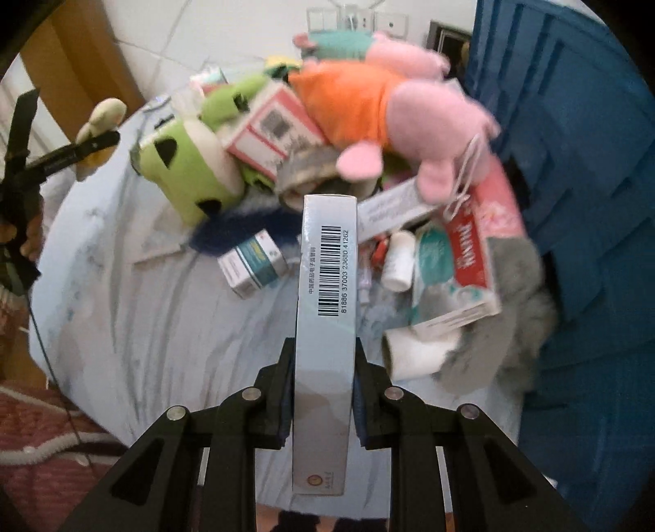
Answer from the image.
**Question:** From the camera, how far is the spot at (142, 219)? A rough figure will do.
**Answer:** Roughly 298 mm from the viewpoint.

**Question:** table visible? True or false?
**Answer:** true

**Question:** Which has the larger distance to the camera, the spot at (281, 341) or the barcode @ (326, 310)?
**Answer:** The spot at (281, 341) sits farther back.

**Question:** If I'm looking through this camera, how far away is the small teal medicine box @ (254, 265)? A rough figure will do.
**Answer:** Roughly 226 mm from the viewpoint.

